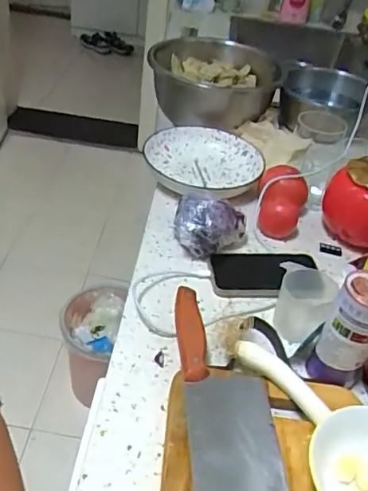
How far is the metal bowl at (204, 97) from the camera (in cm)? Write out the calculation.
Edges: (153, 82), (281, 82)
True size ≈ 24.8 cm
Size in pixels = 281 - 153 = 128 px
Focal length ≈ 500 px
Depth = focal length × true size / size in pixels = 500 × 24.8 / 128 = 96.9 cm
